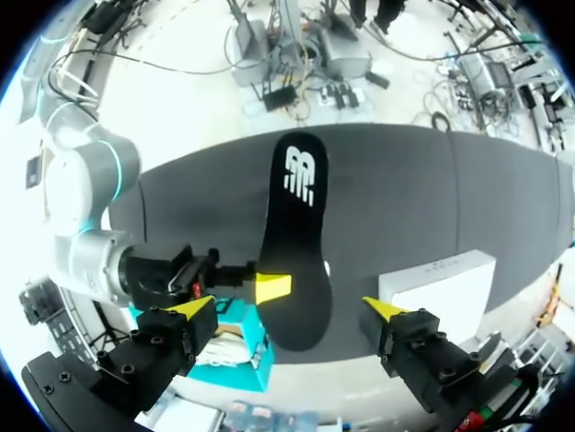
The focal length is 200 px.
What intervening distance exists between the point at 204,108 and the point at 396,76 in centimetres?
141.5

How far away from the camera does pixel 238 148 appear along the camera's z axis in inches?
19.00

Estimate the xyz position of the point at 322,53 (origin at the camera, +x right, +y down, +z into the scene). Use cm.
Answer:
(19.5, -93.6, 86.4)

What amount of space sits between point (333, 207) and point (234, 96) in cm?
116.7

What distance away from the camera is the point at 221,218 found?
508 millimetres

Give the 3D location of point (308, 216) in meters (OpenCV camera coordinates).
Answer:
(0.020, 0.000, 0.197)

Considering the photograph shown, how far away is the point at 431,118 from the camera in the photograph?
104.7 cm

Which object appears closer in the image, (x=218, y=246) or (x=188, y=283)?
(x=188, y=283)

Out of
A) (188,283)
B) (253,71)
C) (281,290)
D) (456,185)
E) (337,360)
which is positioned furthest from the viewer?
(253,71)

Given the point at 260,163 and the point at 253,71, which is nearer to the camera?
the point at 260,163

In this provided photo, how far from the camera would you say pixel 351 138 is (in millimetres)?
447

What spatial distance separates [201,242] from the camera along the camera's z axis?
1.721 ft

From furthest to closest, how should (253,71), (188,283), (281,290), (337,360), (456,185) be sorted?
1. (253,71)
2. (337,360)
3. (456,185)
4. (281,290)
5. (188,283)

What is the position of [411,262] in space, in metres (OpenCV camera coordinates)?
(0.337, 0.123, 0.463)

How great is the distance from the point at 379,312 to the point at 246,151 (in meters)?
0.48

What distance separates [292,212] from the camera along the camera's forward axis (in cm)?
19.5

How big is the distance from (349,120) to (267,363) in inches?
47.44

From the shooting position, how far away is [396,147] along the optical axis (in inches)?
17.10

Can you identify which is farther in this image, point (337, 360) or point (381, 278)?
point (337, 360)

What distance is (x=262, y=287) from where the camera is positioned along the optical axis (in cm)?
18.2

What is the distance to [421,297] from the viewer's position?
377 mm

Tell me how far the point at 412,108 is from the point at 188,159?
1.41 meters

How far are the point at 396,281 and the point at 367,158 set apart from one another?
0.31 metres
